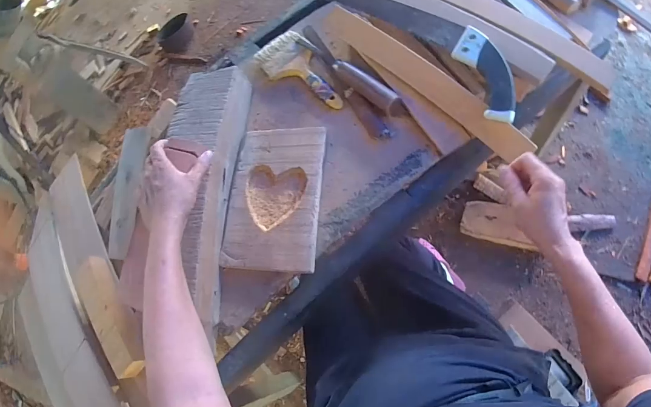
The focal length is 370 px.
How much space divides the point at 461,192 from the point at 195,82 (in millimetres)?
907

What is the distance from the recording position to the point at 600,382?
0.968 feet

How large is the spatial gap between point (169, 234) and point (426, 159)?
1.194 feet

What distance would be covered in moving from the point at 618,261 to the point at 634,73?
2.949ft

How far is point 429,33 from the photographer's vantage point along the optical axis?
527mm

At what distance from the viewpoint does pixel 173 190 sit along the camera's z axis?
44.2cm

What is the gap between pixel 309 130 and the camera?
57.7 centimetres

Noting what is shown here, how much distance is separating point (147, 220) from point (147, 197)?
2.9cm

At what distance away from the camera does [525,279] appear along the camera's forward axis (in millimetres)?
1026

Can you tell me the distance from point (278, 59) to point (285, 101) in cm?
8.6

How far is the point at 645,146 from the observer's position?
1.02 m

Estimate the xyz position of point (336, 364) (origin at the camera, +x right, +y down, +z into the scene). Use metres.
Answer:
(0.009, 0.229, 0.504)

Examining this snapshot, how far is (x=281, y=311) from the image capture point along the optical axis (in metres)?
0.53

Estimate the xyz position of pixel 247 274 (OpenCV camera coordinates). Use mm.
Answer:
(-121, 102, 550)

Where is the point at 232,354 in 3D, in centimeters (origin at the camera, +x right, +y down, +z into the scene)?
(-15.3, 22.4, 53.5)

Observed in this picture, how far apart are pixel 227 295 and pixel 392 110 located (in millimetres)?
380

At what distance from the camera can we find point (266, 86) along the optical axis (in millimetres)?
650

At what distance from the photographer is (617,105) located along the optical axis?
1.12 metres
